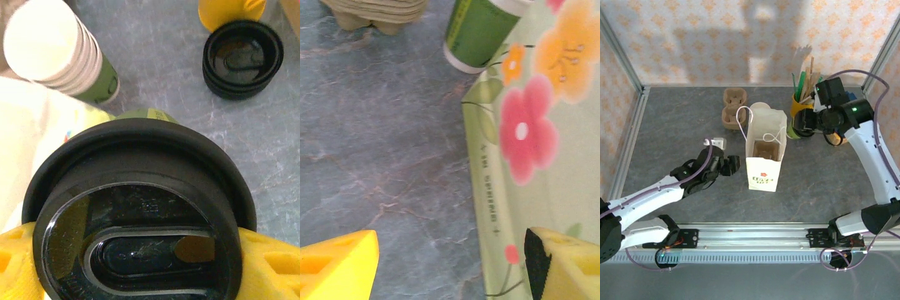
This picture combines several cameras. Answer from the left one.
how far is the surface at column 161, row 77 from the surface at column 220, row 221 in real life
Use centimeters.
approx 33.4 centimeters
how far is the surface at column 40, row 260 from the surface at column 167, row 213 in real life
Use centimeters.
approx 4.3 centimeters
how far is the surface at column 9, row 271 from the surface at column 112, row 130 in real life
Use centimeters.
approx 4.9 centimeters
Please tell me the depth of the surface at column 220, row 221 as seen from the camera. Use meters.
Estimated at 0.072 meters.
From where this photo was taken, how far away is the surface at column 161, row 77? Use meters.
Depth: 0.379 meters.
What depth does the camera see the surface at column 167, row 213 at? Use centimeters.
Roughly 8.0 centimeters from the viewpoint.
